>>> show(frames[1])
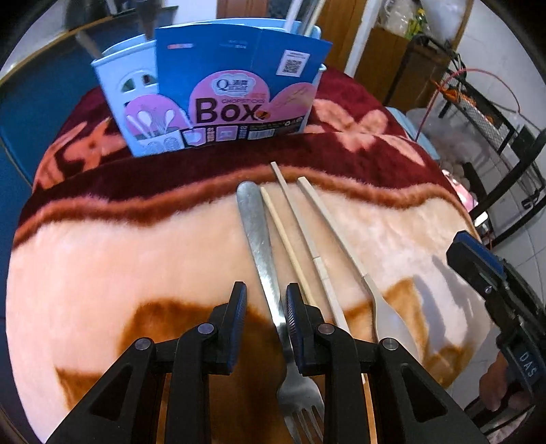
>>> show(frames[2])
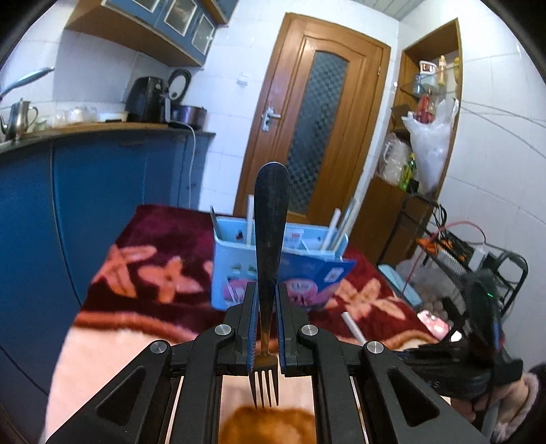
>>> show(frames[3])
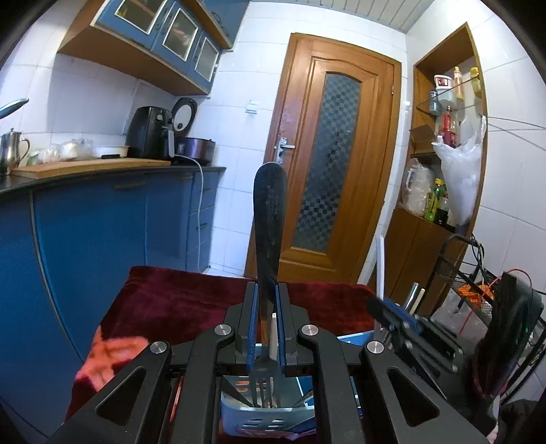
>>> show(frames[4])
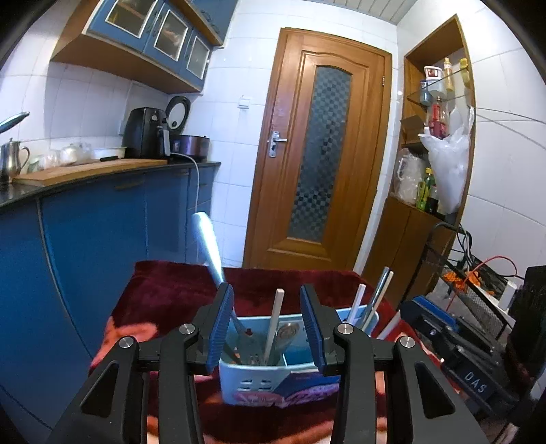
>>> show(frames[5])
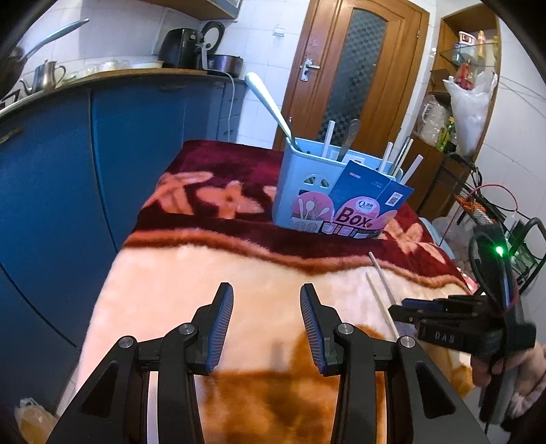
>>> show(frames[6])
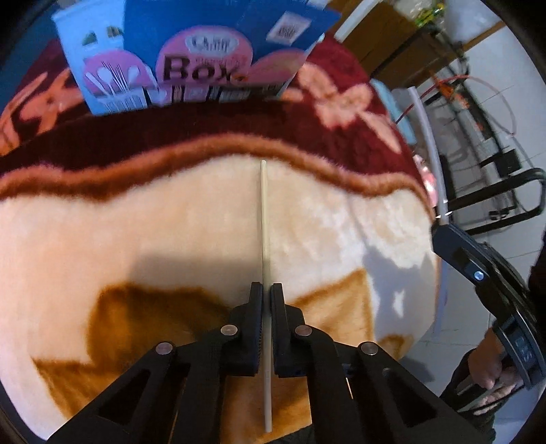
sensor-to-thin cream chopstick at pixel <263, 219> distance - 138 mm
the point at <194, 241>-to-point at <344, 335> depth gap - 24 mm
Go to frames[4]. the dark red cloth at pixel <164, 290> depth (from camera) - 366 mm
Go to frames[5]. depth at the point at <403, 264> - 276 mm
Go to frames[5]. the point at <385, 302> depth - 213 mm
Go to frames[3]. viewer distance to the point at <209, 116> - 1301 mm
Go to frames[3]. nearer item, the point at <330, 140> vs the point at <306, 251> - the point at <330, 140>
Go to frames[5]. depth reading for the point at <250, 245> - 241 mm
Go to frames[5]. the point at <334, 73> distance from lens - 1063 mm
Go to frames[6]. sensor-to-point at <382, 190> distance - 194 mm
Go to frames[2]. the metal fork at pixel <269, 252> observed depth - 99 mm
